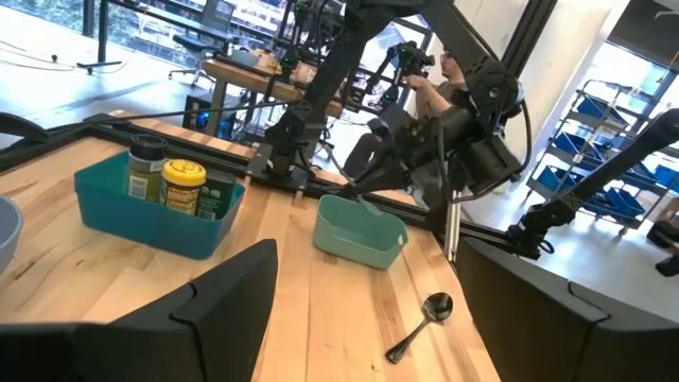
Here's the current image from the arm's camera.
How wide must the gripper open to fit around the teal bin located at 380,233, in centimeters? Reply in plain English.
From the image, the width of the teal bin located at 380,233 is estimated at 14.8 cm.
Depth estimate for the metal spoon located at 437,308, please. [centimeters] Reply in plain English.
Seen from the camera, the metal spoon located at 437,308 lies at a depth of 50.3 cm.
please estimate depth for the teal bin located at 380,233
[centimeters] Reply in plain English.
The teal bin located at 380,233 appears at a camera distance of 63.7 cm.
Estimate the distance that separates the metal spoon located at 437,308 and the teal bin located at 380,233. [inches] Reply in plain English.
distance from the metal spoon located at 437,308 to the teal bin located at 380,233 is roughly 7.0 in
